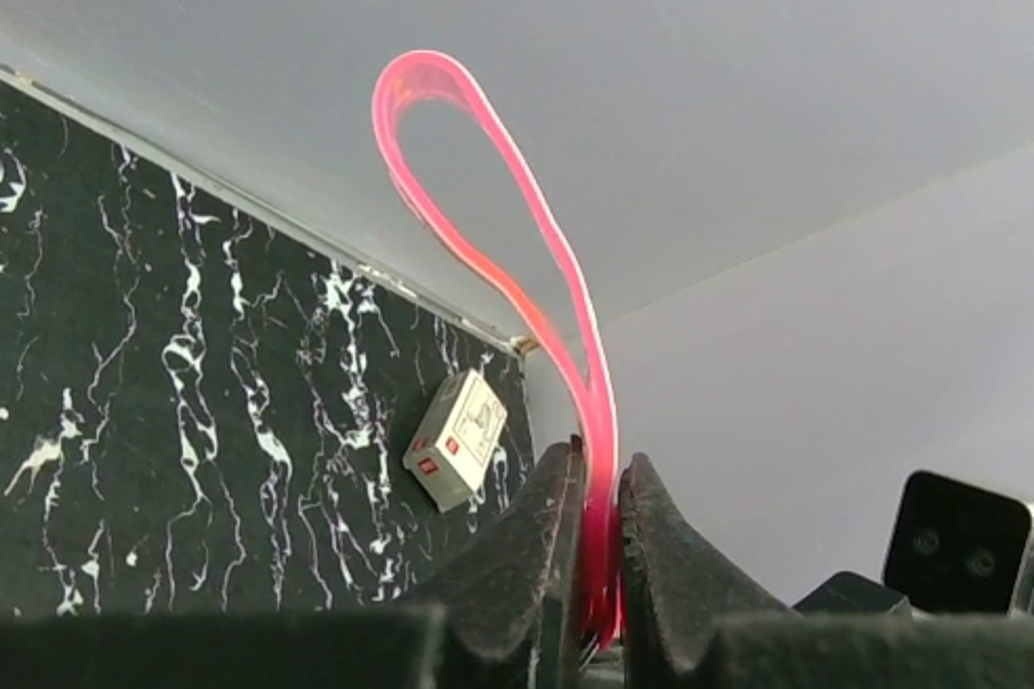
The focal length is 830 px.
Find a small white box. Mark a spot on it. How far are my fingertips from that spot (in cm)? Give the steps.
Where the fingertips would meet: at (601, 472), depth: about 14.9 cm
Small white box: at (450, 448), depth: about 62.6 cm
Forward = object depth - fingertip depth = 62.6 - 14.9 = 47.7 cm
Right of the fingertips: about -12.1 cm
Down from the fingertips: about 4.3 cm
Straight-line distance = sqrt(forward^2 + right^2 + down^2) = sqrt(47.7^2 + (-12.1)^2 + 4.3^2) = 49.4 cm
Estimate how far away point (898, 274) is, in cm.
75.3
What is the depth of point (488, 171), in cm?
64.9
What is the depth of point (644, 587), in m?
0.086
